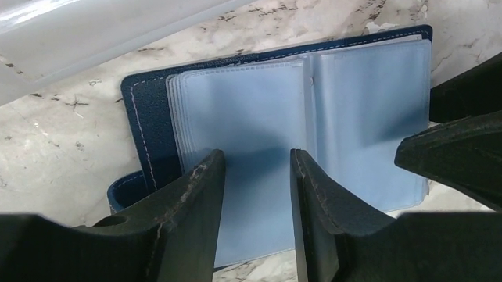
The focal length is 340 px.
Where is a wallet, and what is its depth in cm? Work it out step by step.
Location: (328, 98)
Opposite edges: (259, 52), (291, 247)
Size in pixels = √((291 − 259)² + (247 − 52)²) = 198 px
Physical size ≈ 10.1 cm
Depth = focal length × physical size / size in pixels = 340 × 10.1 / 198 = 17.3 cm
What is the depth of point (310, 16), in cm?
15.8
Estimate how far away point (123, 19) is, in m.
0.095
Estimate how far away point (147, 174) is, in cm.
14.2
